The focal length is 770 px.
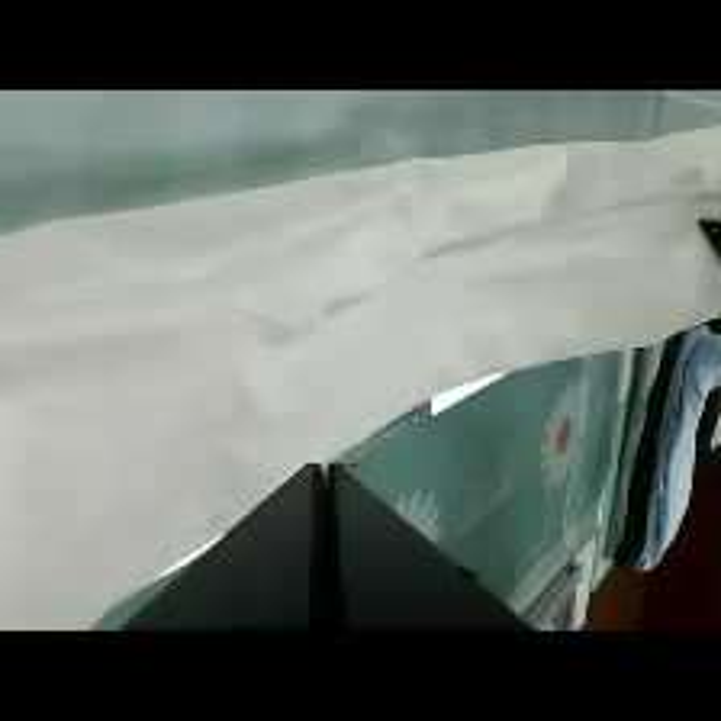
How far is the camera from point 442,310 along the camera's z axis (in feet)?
1.63

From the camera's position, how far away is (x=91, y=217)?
27.3 cm

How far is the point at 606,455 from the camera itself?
869mm

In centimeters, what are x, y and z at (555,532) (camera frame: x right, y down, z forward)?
(21.9, 16.0, 77.2)

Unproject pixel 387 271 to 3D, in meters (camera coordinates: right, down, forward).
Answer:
(0.029, -0.057, 0.436)

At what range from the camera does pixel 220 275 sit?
1.085 ft

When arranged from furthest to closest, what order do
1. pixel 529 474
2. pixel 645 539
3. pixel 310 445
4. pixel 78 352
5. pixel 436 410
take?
pixel 645 539
pixel 529 474
pixel 436 410
pixel 310 445
pixel 78 352

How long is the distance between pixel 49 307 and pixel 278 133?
5.22 inches

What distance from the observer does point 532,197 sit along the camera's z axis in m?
0.56

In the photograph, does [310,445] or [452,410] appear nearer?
[310,445]

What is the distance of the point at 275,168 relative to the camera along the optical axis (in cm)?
34.3

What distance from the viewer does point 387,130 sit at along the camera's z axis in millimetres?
406

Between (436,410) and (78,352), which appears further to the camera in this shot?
(436,410)

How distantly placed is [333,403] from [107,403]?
5.85 inches

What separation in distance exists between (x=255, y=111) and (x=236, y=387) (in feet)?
0.40

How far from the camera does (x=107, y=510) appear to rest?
12.12 inches

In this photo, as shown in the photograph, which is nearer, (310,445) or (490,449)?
(310,445)

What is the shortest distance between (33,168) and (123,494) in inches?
5.19

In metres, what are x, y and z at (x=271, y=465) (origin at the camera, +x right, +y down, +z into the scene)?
(-0.032, 0.046, 0.386)

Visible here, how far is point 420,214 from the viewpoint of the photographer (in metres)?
0.45

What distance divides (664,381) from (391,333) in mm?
644

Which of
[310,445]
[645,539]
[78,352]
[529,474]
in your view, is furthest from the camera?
[645,539]

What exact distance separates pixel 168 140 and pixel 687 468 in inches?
37.38
